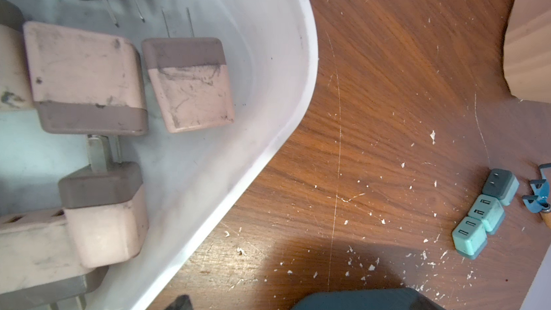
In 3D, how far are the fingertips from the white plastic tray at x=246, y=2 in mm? 155 mm
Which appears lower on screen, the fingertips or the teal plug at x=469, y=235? The fingertips
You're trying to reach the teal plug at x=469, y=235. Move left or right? Right
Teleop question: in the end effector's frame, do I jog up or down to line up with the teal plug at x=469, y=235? Down
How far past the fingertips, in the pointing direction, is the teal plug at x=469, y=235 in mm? 181 mm
